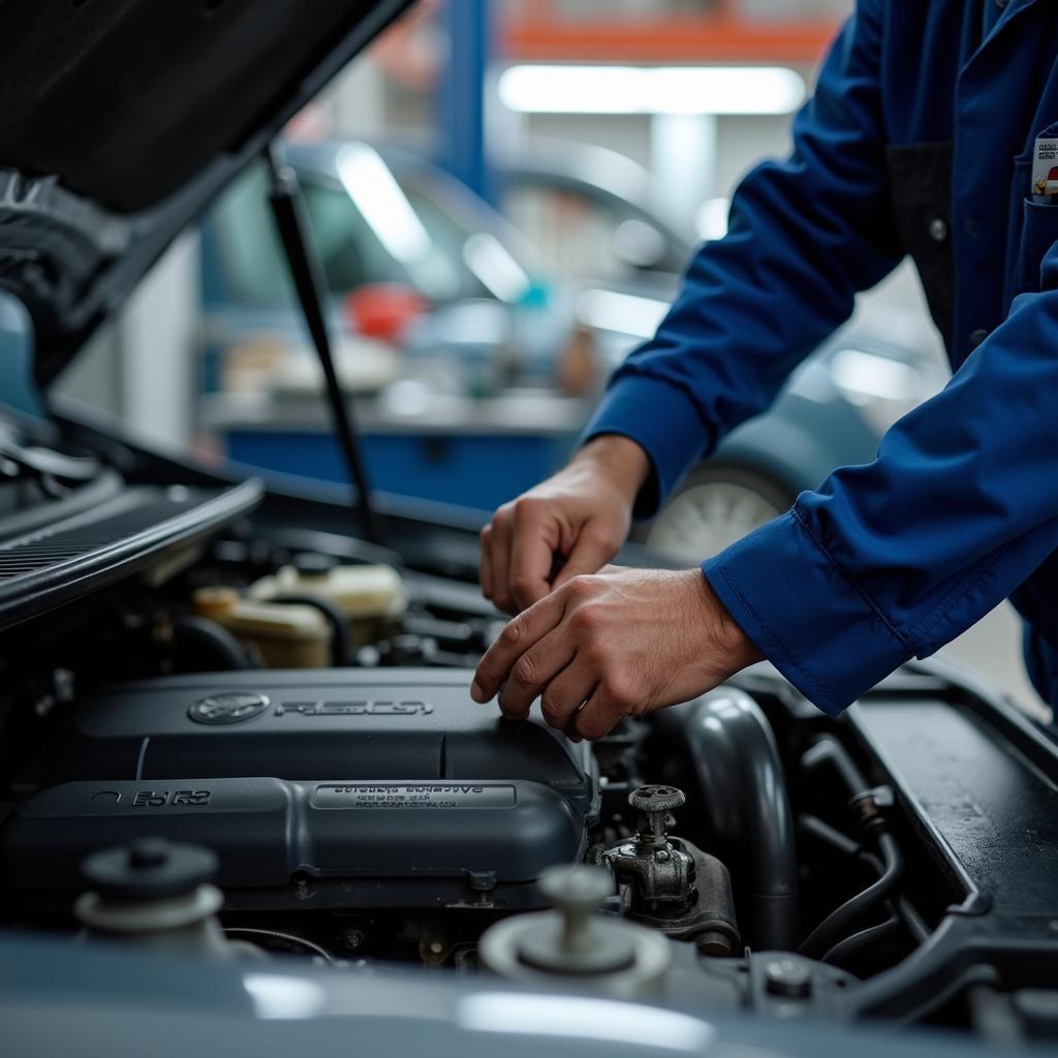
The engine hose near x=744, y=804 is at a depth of 1.42 m.
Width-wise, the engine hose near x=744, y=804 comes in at 0.06 m.
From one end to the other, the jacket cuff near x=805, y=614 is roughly 0.12 m.
